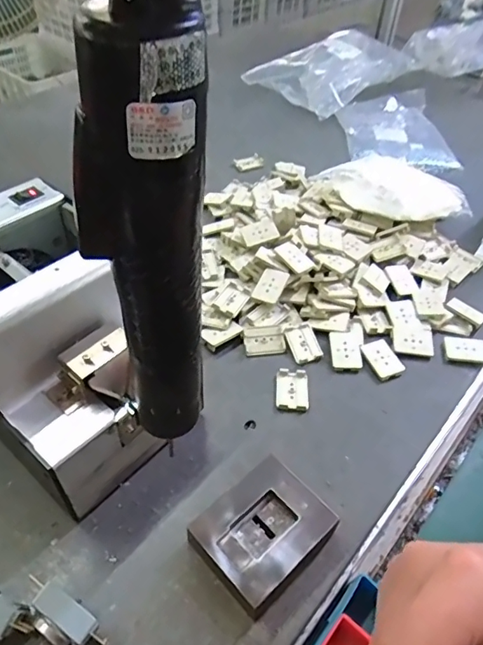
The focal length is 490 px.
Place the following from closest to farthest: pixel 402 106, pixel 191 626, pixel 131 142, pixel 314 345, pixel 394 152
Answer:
1. pixel 131 142
2. pixel 191 626
3. pixel 314 345
4. pixel 394 152
5. pixel 402 106

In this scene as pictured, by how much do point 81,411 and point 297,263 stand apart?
10.26 inches

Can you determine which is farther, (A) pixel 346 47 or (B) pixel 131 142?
(A) pixel 346 47

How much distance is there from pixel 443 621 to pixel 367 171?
48.6cm

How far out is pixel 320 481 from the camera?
36.9cm

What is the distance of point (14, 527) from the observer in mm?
339

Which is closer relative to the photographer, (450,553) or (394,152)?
(450,553)

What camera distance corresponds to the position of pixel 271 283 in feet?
1.57

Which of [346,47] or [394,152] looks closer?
[394,152]

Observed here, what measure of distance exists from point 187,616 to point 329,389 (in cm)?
20.5

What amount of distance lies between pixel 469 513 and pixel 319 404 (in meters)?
0.15

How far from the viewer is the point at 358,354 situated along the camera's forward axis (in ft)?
1.46

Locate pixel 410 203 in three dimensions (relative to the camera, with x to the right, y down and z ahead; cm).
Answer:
(18.5, -13.0, 53.4)

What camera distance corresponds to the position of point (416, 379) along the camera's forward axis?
0.44 metres

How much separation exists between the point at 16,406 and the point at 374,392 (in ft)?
0.93

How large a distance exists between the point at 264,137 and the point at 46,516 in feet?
1.85

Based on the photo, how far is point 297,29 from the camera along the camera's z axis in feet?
3.94

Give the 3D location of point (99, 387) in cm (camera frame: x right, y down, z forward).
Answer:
(-8.9, 4.1, 30.6)

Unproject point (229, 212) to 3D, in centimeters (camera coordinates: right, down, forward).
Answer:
(-1.5, -13.1, 58.1)

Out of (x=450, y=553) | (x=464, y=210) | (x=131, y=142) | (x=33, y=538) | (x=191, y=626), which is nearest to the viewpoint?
(x=131, y=142)

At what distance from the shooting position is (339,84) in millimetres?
750

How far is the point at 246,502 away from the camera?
0.33 metres

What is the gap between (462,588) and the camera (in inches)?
7.02
